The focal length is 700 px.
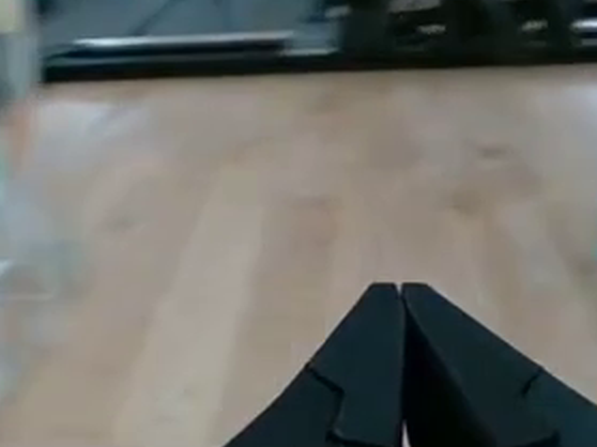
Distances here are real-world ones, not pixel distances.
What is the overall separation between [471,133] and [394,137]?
0.063 metres

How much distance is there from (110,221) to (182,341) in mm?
151

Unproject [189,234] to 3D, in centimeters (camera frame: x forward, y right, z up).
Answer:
(46.0, -7.1, -0.7)

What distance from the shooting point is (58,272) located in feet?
1.415

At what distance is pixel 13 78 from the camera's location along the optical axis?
34.4 cm

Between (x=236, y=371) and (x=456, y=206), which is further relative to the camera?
(x=456, y=206)

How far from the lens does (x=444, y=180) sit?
1.621 feet

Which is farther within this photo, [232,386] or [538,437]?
[232,386]

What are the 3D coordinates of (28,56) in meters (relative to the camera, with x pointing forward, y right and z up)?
(0.342, -0.132, 0.082)

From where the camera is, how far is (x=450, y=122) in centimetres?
58.3

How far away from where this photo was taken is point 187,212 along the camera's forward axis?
1.588 ft

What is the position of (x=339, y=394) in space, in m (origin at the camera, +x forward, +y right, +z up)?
(0.070, 0.004, -0.017)

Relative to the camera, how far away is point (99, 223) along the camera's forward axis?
1.582 ft

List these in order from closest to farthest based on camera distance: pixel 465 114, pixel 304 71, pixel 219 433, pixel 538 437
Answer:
1. pixel 538 437
2. pixel 219 433
3. pixel 465 114
4. pixel 304 71

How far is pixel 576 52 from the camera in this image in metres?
0.686

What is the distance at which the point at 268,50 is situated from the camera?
0.748 m

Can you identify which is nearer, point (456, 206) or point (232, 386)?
point (232, 386)

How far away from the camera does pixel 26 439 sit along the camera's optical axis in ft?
1.039

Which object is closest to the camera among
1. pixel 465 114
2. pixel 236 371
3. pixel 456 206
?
pixel 236 371

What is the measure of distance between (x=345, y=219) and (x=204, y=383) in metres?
0.165

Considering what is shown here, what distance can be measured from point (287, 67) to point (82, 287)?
0.391 meters

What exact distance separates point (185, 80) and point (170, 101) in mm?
59

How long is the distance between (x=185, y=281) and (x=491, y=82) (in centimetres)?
39.7
